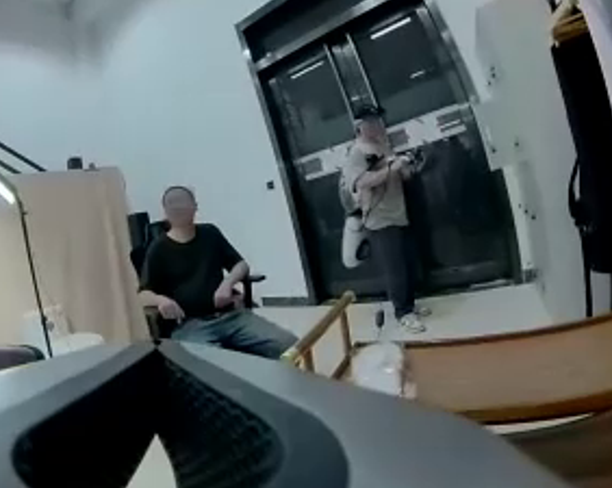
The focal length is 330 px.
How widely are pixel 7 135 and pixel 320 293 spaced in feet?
14.702

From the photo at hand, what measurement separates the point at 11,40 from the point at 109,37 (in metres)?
1.659

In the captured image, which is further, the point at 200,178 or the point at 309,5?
the point at 200,178

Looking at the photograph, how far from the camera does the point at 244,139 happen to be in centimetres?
359.7

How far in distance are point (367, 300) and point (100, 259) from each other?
8.614 feet

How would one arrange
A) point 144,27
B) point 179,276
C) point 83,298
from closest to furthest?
point 179,276 → point 83,298 → point 144,27

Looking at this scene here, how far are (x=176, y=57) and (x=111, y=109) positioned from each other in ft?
5.180

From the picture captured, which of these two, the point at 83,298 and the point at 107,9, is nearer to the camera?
the point at 83,298

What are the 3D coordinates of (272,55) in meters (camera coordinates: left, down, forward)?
(0.247, -2.053, 3.309)

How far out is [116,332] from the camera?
256.8 centimetres

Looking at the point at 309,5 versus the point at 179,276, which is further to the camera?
the point at 309,5

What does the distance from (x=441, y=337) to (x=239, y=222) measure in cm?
237.3

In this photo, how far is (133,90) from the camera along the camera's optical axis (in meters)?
4.029

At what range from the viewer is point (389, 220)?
2.580 meters

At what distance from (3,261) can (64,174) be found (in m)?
0.938

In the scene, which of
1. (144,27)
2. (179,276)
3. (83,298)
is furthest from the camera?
(144,27)

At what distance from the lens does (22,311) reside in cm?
194.8

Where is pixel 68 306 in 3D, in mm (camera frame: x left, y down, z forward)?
(1856, 609, 2220)

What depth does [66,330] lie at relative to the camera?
205.2cm

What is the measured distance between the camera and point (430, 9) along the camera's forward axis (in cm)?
261.8

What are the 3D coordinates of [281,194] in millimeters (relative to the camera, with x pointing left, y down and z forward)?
(252, -530, 3583)

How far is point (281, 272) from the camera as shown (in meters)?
3.770

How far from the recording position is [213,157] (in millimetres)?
3776
